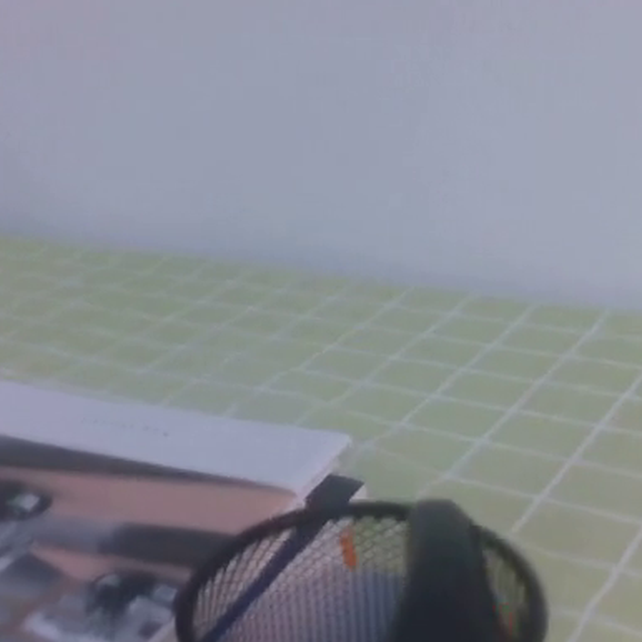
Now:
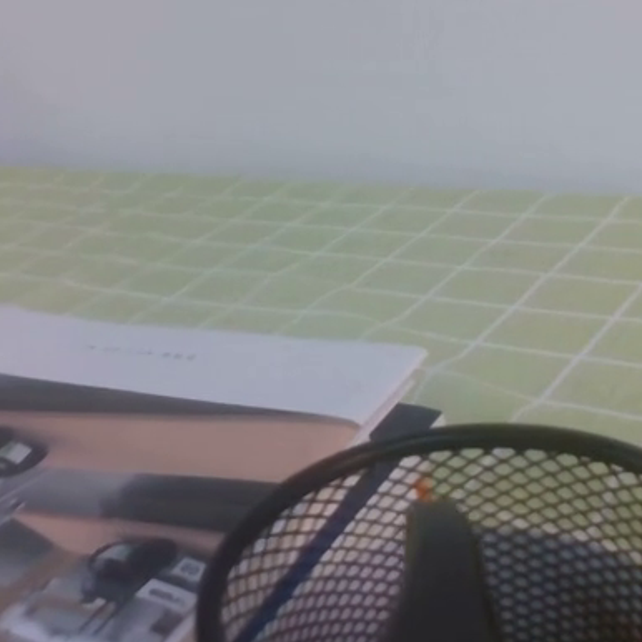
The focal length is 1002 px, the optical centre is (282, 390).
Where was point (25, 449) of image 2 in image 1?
[34, 499]
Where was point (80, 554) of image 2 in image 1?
[83, 580]
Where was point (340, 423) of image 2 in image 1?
[280, 491]
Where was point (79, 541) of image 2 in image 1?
[81, 570]
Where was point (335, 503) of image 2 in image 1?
[273, 551]
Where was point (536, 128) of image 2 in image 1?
[462, 242]
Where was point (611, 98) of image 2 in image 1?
[523, 223]
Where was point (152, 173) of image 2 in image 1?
[127, 252]
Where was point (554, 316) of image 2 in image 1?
[465, 405]
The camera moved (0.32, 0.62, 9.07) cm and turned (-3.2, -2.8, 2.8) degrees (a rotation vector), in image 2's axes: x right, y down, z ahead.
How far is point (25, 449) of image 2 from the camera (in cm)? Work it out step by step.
Match in image 1: (34, 499)
Lens distortion: small
With the camera's turn undone = (34, 499) rotated by (3.2, 2.8, -2.8) degrees = (91, 452)
Disparity in x = 91 - 25 = 66 px
Pixels from centre = 91 - 282 = -191 px
Depth = (focal length * move right - pixels from centre * move ahead) / disparity = (1002 * 0.32 - (-191) * 9.07) / 66 = (320.64 - (-1732.37)) / 66 = 2053.01 / 66 = 31.1 cm
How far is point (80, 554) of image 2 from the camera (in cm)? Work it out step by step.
Match in image 1: (83, 580)
Lens distortion: small
With the camera's turn undone = (83, 580) rotated by (3.2, 2.8, -2.8) degrees = (143, 529)
Disparity in x = 143 - 80 = 63 px
Pixels from centre = 143 - 282 = -139 px
Depth = (focal length * move right - pixels from centre * move ahead) / disparity = (1002 * 0.32 - (-139) * 9.07) / 63 = (320.64 - (-1260.73)) / 63 = 1581.37 / 63 = 25.1 cm
